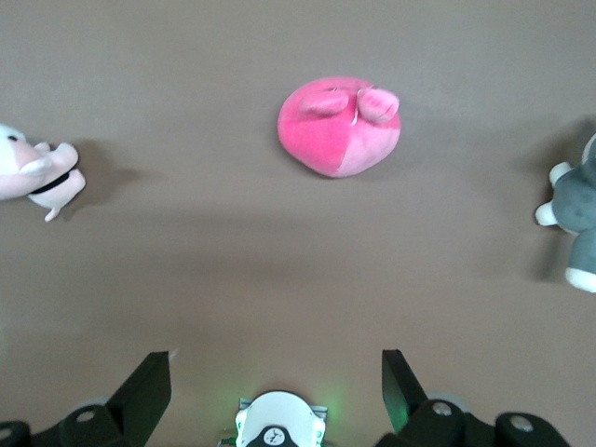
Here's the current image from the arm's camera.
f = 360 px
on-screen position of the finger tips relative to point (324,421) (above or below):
above
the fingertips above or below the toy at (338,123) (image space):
below
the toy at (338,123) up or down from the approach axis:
up
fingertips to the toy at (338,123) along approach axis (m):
0.348
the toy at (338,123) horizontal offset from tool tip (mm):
66 to the right
